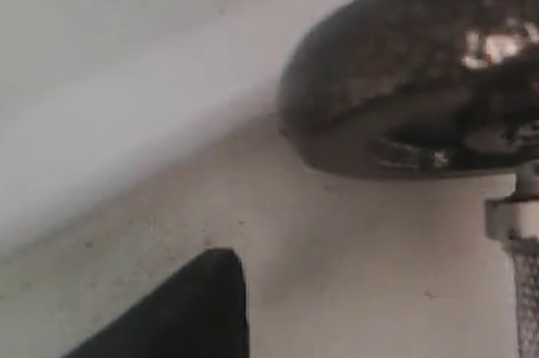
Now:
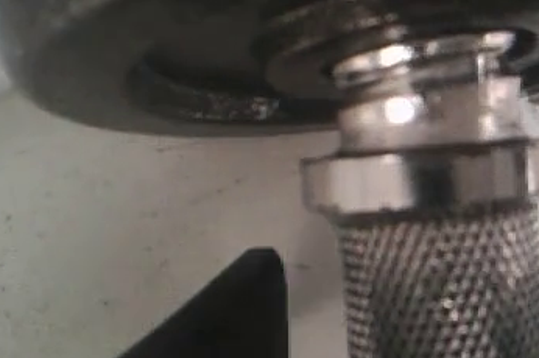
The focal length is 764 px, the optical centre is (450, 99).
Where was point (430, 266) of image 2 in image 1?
out of view
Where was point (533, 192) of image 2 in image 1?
out of view
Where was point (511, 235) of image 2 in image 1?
out of view
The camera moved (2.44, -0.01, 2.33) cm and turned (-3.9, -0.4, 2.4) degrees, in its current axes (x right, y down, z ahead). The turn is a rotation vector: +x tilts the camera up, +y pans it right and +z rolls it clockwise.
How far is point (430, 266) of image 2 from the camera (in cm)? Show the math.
Match in image 1: out of view, so can't triangulate
Depth ≈ 8.1 cm
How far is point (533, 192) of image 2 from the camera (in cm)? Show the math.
Match in image 1: out of view, so can't triangulate
Depth ≈ 8.4 cm
